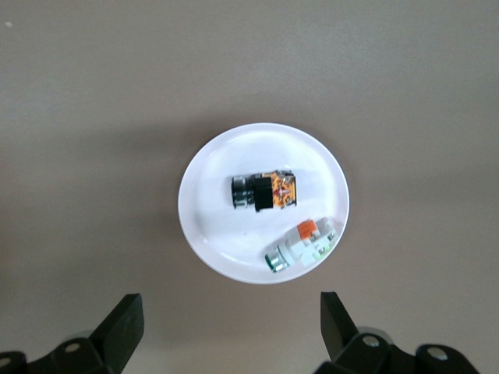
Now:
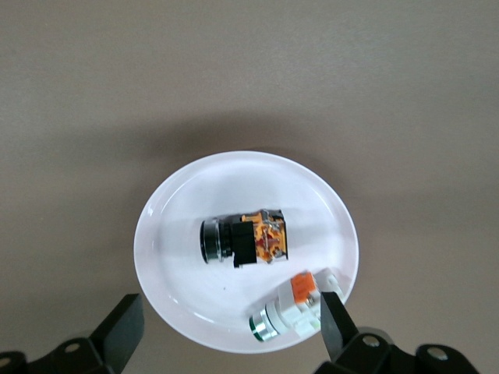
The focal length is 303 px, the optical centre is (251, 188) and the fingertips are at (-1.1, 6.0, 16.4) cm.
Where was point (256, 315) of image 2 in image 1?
[271, 252]
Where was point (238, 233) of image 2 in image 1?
[259, 185]
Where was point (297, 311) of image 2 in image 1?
[302, 245]
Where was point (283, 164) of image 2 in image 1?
[294, 134]
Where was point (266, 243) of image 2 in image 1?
[280, 193]
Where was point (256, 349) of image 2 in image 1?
[270, 280]
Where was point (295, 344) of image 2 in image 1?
[300, 275]
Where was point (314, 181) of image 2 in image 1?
[317, 148]
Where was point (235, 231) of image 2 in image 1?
[257, 184]
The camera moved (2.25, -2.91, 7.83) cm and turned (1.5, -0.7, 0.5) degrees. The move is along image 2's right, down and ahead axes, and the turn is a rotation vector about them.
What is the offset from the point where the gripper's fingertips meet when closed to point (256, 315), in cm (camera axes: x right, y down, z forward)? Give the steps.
Match in image 1: (271, 252)
Lens distortion: small
With the camera's turn undone = (271, 252) rotated by (-1.5, 0.7, -0.5) degrees = (275, 260)
Shift in y = 260 − 315 = -55 px
Pixels from centre = 260 − 188 = 72 px
Depth = (focal length × move down − pixels from centre × move ahead) ÷ shift = (303 × (-2.91) − 72 × 7.83) ÷ (-55) = (-881.73 − 563.76) ÷ (-55) = -1445.49 ÷ (-55) = 26.3 cm
Right of the camera = (x − centre x) × depth ÷ focal length = (256 − 251) × 26.3 ÷ 303 = 0.4 cm
Down from the camera = (y − centre y) × depth ÷ focal length = (315 − 188) × 26.3 ÷ 303 = 11.0 cm
From the fingertips = (right, down, depth) − fingertips = (0.4, 11.0, 26.3) − (-1.1, 6.0, 16.4) = (1.5, 5.0, 9.9) cm
Is that point where the fingertips would close? no
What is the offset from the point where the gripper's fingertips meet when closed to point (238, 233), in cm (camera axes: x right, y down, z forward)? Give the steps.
Match in image 1: (259, 185)
Lens distortion: small
With the camera's turn undone = (259, 185) rotated by (-1.5, 0.7, -0.5) degrees = (263, 193)
Shift in y = 193 − 233 = -40 px
Pixels from centre = 193 − 188 = 5 px
Depth = (focal length × move down − pixels from centre × move ahead) ÷ shift = (303 × (-2.91) − 5 × 7.83) ÷ (-40) = (-881.73 − 39.15) ÷ (-40) = -920.88 ÷ (-40) = 23.0 cm
Right of the camera = (x − centre x) × depth ÷ focal length = (238 − 251) × 23.0 ÷ 303 = -1.0 cm
Down from the camera = (y − centre y) × depth ÷ focal length = (233 − 188) × 23.0 ÷ 303 = 3.4 cm
From the fingertips = (right, down, depth) − fingertips = (-1.0, 3.4, 23.0) − (-1.1, 6.0, 16.4) = (0.1, -2.6, 6.6) cm
Is that point where the fingertips would close? no
